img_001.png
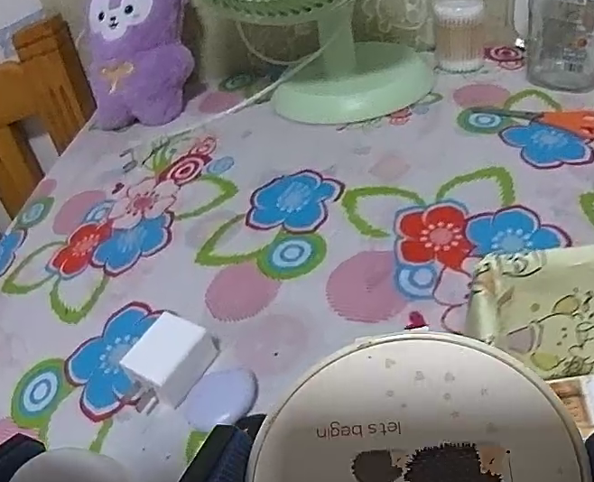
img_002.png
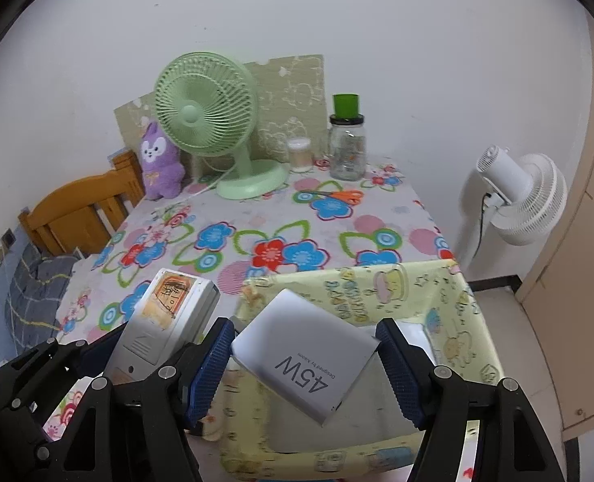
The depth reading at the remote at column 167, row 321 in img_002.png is 12.0 centimetres.
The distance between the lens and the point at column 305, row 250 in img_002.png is 37.5 centimetres.
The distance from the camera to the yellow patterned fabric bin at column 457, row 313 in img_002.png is 17.4 centimetres.
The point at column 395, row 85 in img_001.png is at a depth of 52.4 centimetres.
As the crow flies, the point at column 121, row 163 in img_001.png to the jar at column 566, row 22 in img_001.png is 46.3 centimetres.
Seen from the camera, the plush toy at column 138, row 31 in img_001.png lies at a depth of 56.7 centimetres.
